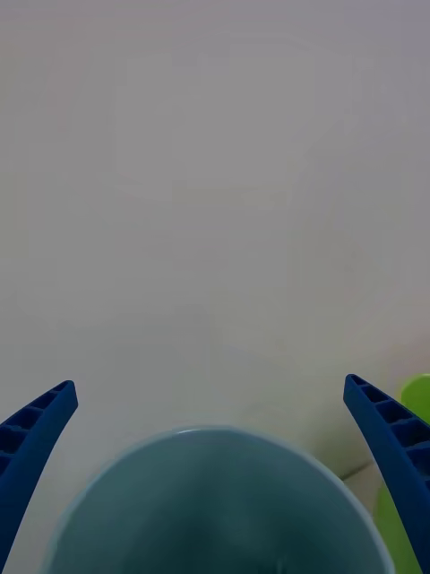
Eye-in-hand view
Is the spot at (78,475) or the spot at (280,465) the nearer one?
spot at (280,465)
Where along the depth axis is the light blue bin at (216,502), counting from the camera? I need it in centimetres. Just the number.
25.0
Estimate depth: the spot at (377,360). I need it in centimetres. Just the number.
39.0
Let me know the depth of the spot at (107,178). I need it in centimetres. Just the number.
21.1
